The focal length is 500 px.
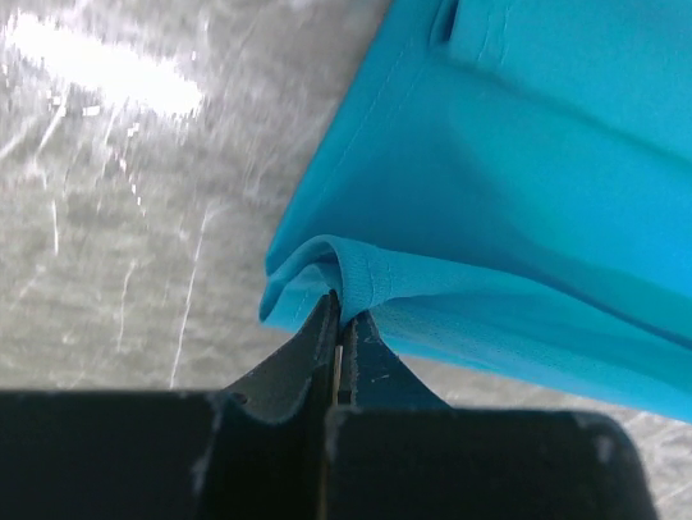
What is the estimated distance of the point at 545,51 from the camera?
15.1 cm

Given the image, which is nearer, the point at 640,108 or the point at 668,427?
the point at 640,108

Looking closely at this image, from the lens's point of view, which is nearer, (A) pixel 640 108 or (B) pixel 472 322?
(A) pixel 640 108

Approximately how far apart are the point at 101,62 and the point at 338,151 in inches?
2.94

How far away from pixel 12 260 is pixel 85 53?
0.080 meters

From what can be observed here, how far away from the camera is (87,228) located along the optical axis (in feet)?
0.571

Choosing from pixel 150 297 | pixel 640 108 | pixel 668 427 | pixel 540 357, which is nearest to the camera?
pixel 640 108

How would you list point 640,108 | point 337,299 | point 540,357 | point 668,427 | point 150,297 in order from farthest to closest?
point 668,427 > point 540,357 > point 150,297 > point 640,108 > point 337,299

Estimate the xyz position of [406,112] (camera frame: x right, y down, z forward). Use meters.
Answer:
(0.020, -0.048, 0.162)

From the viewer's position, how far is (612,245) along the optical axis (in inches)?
7.89

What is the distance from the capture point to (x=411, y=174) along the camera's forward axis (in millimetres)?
174

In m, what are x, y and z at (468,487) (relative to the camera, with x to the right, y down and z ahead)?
(0.008, 0.014, 0.030)

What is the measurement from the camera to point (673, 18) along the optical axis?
0.150 meters

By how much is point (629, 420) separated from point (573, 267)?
0.135m

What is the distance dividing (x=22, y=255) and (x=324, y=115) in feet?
0.378

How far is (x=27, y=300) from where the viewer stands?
0.613ft

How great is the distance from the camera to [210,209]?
0.175 m

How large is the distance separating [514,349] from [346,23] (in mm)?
149

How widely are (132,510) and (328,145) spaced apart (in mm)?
146

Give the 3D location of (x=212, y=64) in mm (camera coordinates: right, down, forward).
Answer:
(-40, -58, 149)

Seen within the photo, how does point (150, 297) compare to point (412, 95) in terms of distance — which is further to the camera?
point (150, 297)

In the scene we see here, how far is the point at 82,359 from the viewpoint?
0.205 metres

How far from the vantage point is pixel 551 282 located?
0.677 feet
